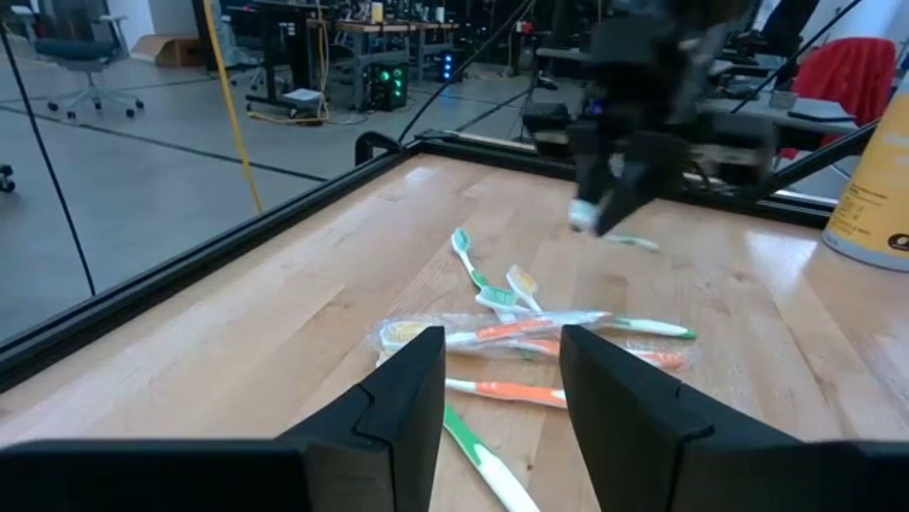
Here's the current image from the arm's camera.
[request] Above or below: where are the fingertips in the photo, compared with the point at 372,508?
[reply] above
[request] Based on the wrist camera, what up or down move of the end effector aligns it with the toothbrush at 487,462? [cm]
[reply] 13.2 cm down
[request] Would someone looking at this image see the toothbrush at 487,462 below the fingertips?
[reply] yes
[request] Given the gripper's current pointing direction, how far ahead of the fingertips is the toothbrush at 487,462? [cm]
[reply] 10.0 cm
